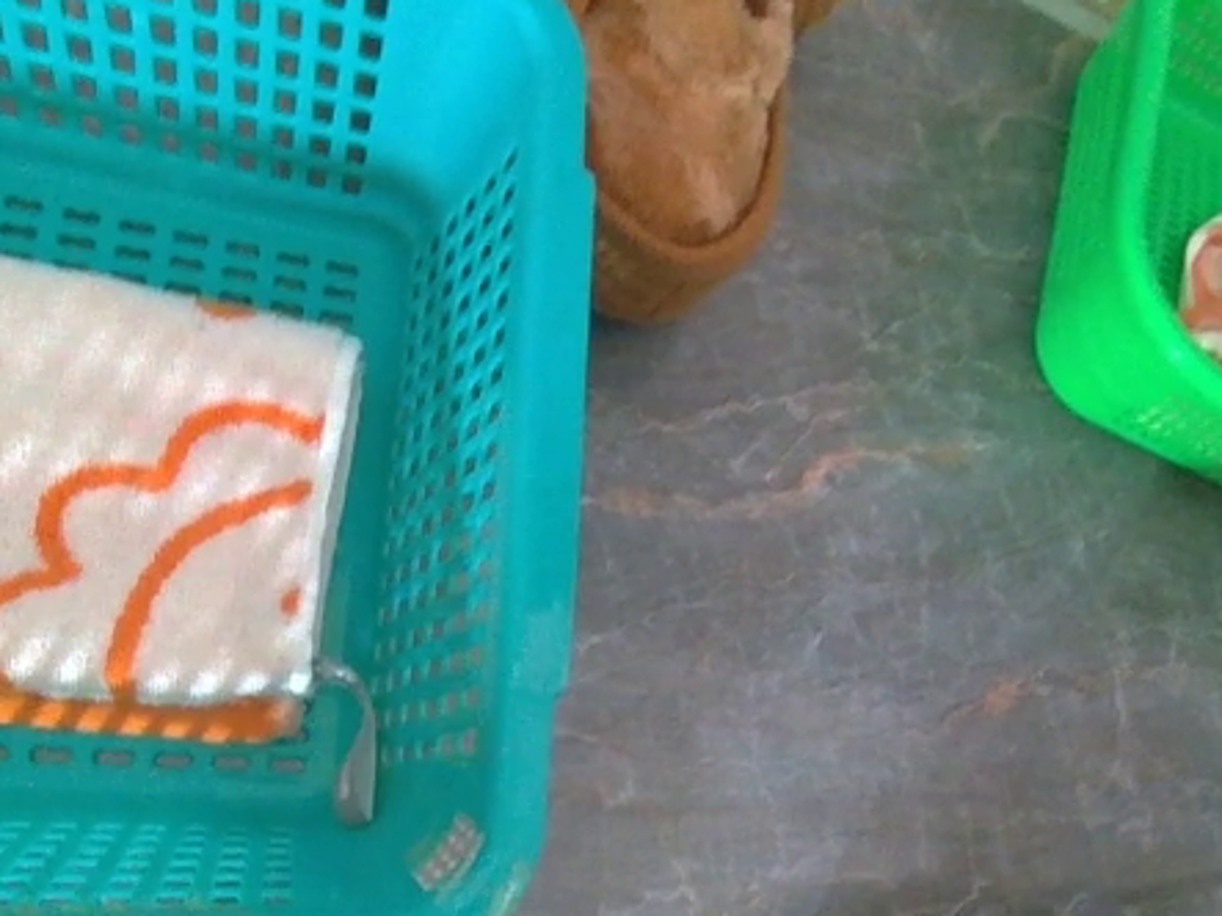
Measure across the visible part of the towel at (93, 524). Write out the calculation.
True size ≈ 12.7 cm
Opposite edges: (79, 726), (112, 281)
Apparent size = sqrt((112 - 79)^2 + (726 - 281)^2) = 446 px
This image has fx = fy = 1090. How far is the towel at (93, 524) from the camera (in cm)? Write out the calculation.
Depth = focal length * true size / apparent size = 1090 * 12.7 / 446 = 31.0 cm
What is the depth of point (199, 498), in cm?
30.6
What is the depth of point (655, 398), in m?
0.396
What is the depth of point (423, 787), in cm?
27.5
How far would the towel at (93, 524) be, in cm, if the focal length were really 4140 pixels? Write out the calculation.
Depth = focal length * true size / apparent size = 4140 * 12.7 / 446 = 117.9 cm
